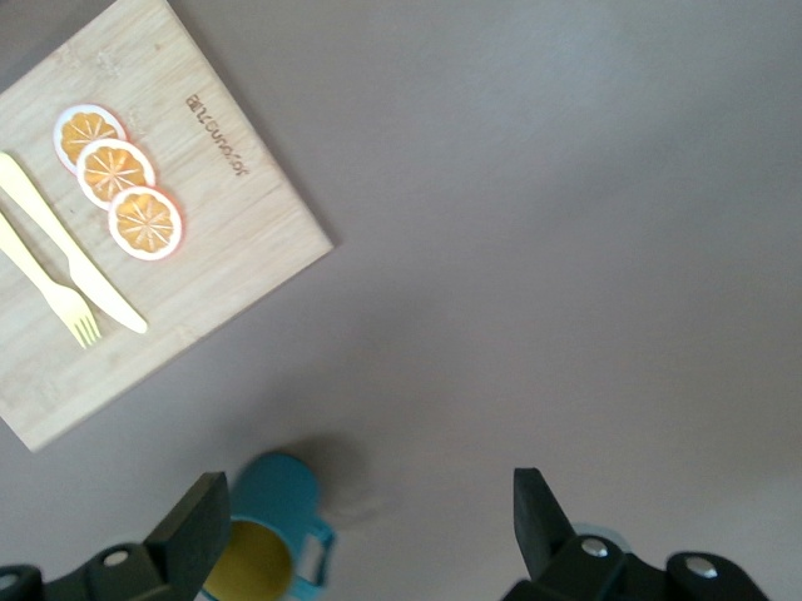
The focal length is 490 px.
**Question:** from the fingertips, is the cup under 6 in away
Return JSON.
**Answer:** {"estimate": false}

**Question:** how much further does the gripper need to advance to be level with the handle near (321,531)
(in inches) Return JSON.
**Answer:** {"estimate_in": 10.0}

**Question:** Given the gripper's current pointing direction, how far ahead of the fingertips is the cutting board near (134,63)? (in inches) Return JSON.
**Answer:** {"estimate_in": 8.8}

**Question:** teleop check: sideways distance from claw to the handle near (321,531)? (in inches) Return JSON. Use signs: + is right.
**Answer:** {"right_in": -2.4}

